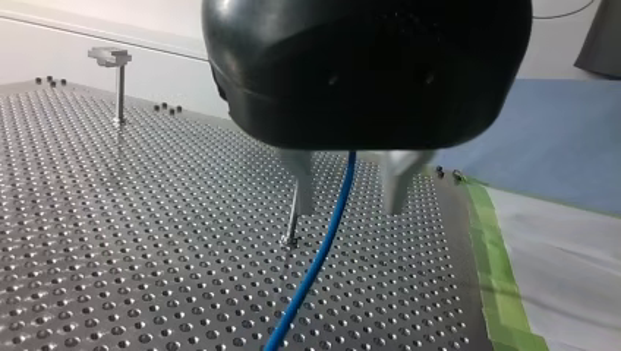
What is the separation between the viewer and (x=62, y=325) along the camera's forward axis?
301 mm

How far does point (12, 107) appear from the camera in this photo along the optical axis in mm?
682

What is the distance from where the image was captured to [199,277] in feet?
1.239

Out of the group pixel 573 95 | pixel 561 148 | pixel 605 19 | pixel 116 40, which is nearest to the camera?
pixel 561 148

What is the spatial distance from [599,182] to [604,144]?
127 millimetres

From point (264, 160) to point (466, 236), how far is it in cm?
31.0

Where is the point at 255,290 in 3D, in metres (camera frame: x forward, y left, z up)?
(0.374, 0.050, -0.085)

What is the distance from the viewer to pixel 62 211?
0.434 m

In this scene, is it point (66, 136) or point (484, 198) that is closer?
point (66, 136)

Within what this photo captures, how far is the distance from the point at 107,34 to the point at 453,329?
1323 mm

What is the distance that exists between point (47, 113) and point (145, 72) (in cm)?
68.7

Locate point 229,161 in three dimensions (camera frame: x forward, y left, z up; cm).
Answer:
(64.2, 12.5, 4.0)

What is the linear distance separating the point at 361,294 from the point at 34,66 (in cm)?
143.5

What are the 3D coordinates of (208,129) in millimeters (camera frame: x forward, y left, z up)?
(767, 184, 103)

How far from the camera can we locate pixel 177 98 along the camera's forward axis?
4.396ft

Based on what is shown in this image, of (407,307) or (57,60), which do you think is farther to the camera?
(57,60)

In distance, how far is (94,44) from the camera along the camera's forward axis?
4.359ft

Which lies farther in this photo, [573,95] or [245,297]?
[573,95]

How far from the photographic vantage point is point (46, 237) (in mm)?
393

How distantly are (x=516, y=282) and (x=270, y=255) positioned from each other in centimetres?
26.1

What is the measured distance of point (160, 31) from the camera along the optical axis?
1.513 meters

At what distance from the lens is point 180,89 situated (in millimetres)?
1327

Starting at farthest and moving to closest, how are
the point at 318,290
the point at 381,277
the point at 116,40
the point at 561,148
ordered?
the point at 116,40, the point at 561,148, the point at 381,277, the point at 318,290
